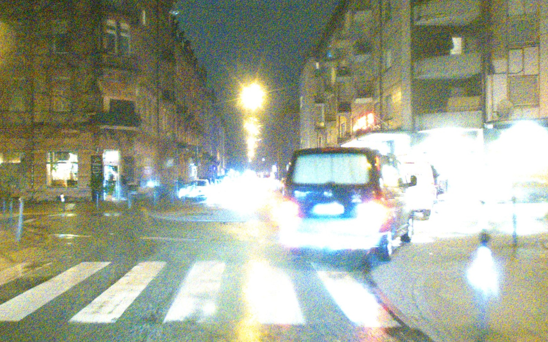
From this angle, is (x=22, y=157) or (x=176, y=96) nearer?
(x=22, y=157)

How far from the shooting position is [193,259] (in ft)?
32.9

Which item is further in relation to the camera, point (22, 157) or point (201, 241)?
point (22, 157)

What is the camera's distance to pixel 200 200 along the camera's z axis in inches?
1473

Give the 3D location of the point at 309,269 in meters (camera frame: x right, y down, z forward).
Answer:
(0.57, 1.52, 8.96)

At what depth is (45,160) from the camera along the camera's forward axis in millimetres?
34346

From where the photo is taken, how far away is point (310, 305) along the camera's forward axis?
6562mm

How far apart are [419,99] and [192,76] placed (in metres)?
49.9

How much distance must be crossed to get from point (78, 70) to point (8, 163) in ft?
23.1

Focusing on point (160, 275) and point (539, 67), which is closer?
point (160, 275)

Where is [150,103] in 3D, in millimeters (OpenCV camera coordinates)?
(-9815, -5097, 44209)

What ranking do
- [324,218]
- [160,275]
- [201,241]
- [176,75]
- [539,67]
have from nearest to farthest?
[160,275] < [324,218] < [201,241] < [539,67] < [176,75]

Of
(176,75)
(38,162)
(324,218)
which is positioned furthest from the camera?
(176,75)

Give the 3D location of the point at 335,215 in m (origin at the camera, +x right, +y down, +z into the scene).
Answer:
(1.02, 0.71, 9.32)

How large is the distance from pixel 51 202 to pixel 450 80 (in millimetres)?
21651

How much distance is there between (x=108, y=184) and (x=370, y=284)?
31023 millimetres

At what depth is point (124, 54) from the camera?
35995 mm

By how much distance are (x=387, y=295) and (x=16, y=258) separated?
678cm

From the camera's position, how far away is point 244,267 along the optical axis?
915 centimetres

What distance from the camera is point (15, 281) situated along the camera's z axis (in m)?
7.90

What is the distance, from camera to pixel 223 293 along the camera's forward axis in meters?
7.27

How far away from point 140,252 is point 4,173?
27.8 metres

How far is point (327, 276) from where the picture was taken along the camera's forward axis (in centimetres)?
850
